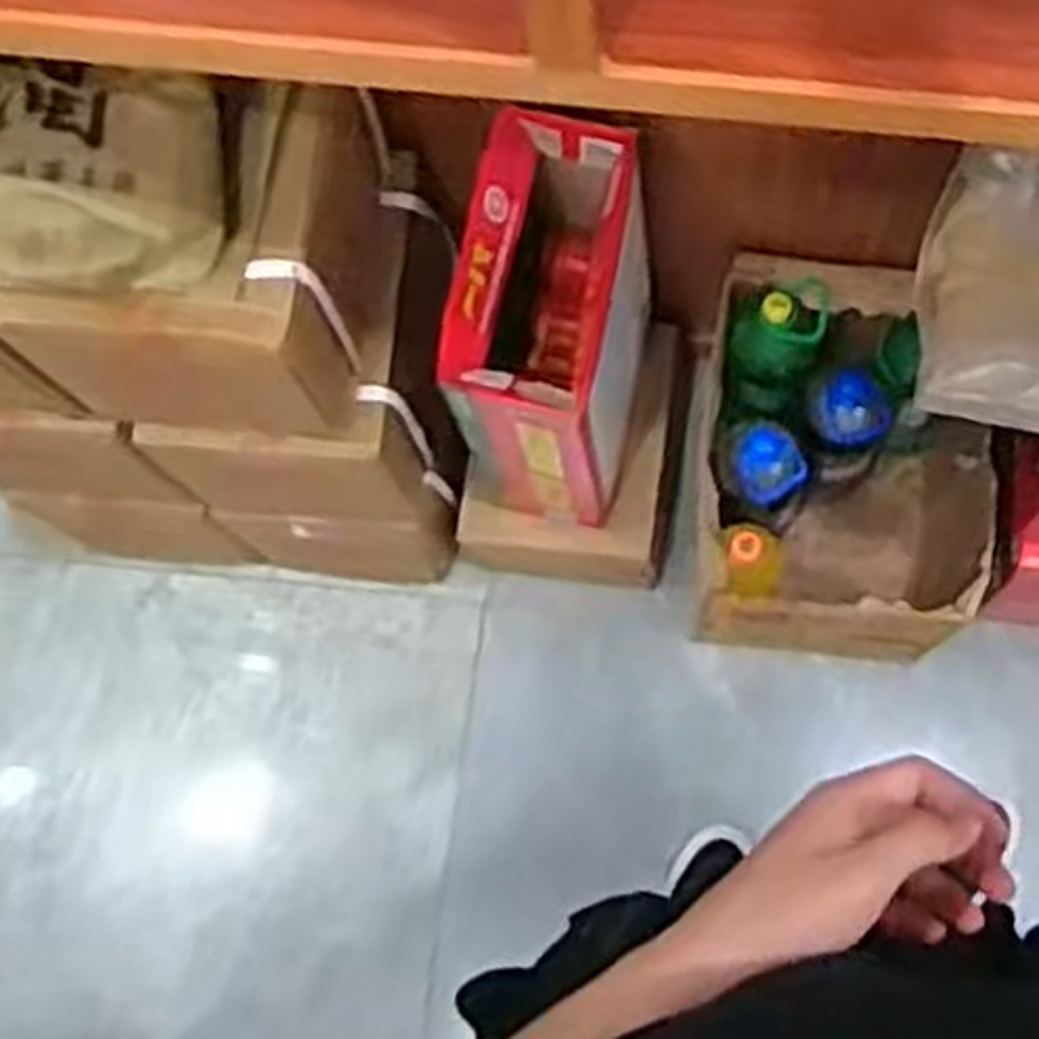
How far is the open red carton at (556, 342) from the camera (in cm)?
138.9
